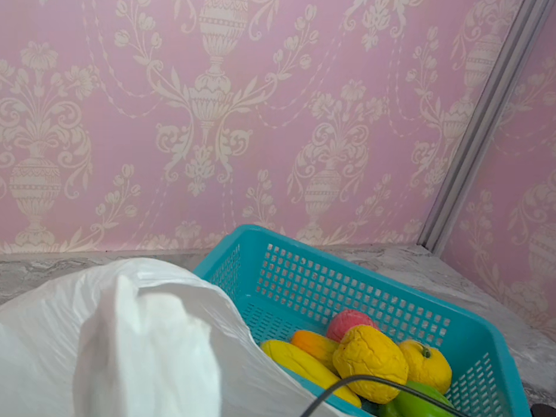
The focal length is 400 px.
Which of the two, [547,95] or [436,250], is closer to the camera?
[547,95]

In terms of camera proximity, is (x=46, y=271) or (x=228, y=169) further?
(x=228, y=169)

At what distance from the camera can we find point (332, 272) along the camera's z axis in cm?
65.0

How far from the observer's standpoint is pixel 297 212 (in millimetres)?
872

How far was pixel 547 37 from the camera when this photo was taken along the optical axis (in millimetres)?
896

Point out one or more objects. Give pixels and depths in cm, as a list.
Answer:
- teal basket (280,255): 66.3 cm

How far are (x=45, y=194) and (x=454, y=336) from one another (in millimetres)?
623

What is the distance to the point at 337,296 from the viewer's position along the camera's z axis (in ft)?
2.15

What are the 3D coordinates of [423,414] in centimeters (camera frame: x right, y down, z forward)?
(14.2, 20.0, 50.1)

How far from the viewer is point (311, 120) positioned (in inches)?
30.93

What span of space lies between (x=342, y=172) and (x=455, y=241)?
33.8 centimetres

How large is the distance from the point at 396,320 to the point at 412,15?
1.625 feet

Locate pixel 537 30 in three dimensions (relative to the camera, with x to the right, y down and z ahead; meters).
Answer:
(0.471, -0.321, 0.903)

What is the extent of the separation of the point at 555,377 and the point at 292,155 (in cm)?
49.3

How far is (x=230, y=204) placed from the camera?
2.567ft

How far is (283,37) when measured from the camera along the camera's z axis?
0.68 metres

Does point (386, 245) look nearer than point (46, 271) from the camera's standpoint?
No

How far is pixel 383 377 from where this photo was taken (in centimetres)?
44.7
